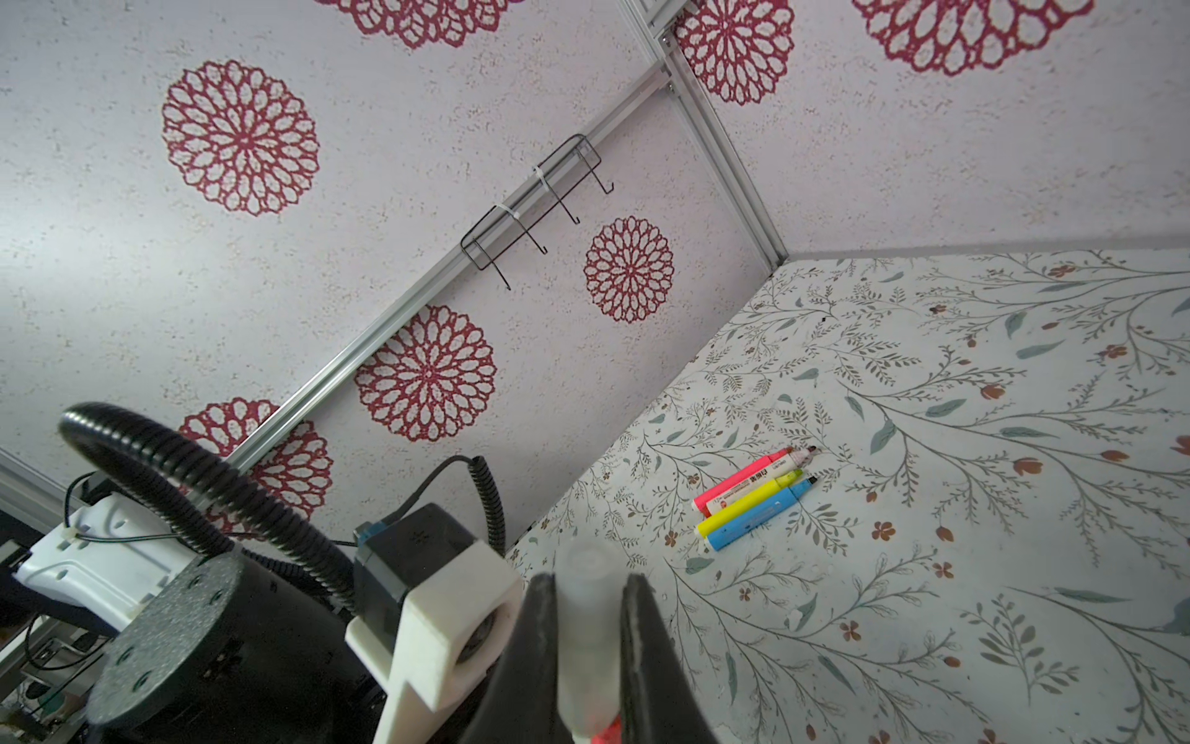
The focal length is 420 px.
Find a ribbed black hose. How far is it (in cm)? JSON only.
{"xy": [138, 451], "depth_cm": 12.4}
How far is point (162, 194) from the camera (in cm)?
51.6
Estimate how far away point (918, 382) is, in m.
0.405
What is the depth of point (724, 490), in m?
0.452
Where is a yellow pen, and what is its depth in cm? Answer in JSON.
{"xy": [783, 482], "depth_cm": 41.5}
